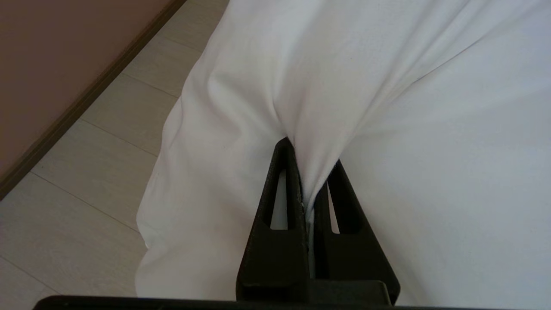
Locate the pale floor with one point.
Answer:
(77, 172)

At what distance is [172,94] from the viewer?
0.869 m

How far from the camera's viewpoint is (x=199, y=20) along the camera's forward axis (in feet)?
3.181
